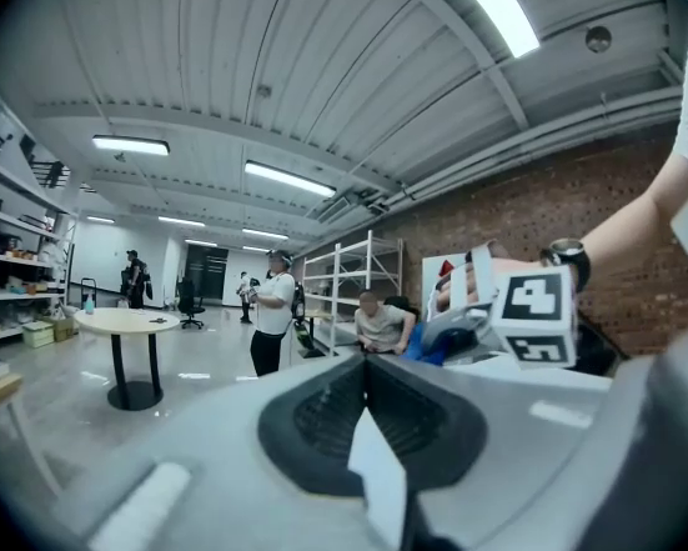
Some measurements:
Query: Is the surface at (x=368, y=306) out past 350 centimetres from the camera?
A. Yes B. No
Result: B
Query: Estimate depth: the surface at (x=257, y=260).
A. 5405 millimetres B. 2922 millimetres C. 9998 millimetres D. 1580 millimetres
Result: A
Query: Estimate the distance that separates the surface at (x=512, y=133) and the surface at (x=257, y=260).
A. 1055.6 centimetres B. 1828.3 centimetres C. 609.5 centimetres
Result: C
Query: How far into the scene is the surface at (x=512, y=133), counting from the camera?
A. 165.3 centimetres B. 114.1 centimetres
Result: B
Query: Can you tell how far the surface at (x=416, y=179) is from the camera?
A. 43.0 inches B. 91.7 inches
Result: B
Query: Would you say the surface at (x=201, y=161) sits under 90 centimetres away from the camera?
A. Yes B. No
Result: B
